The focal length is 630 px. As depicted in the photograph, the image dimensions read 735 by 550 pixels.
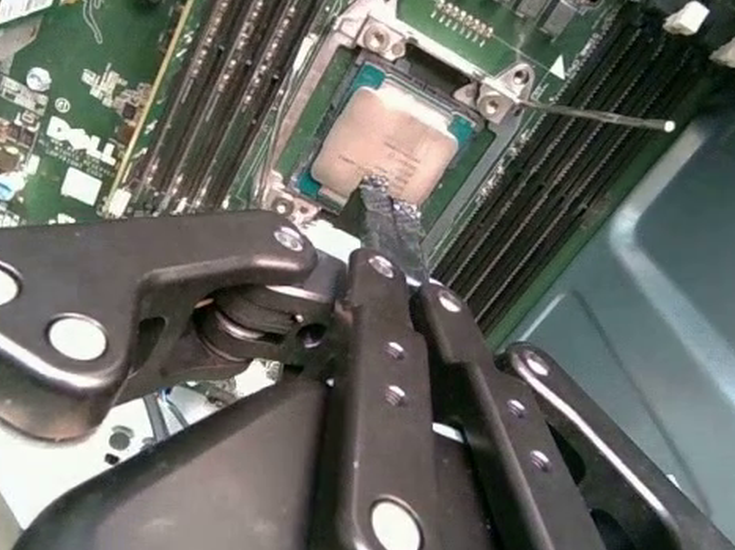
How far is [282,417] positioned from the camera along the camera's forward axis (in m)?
0.077

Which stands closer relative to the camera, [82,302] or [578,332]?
[82,302]

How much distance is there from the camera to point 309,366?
0.112m

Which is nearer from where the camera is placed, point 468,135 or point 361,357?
point 361,357

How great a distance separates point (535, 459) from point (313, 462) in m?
0.033

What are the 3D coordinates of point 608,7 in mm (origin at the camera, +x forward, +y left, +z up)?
(210, -79, 89)

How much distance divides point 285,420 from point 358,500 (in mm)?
18

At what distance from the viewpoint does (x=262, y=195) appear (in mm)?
235

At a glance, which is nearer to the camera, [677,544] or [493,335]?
[677,544]

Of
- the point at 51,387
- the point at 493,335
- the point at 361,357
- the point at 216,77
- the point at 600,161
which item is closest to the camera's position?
the point at 51,387

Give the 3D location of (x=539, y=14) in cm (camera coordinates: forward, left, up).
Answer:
(20.7, -5.6, 8.6)

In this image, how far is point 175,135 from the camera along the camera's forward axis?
22.0cm

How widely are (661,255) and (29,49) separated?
0.232 metres

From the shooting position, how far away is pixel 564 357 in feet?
0.789

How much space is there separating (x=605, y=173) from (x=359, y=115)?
9.5 centimetres

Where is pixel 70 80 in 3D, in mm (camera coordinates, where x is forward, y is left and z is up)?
(213, 105, 69)

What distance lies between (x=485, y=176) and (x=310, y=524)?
19.2cm

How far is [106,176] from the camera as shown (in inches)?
9.15

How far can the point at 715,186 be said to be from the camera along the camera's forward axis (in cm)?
21.5

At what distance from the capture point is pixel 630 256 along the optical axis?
234 millimetres

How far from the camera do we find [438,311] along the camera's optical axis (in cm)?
12.2

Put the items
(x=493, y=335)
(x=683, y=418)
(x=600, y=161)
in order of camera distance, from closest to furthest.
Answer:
1. (x=683, y=418)
2. (x=600, y=161)
3. (x=493, y=335)

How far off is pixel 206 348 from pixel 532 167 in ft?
0.541
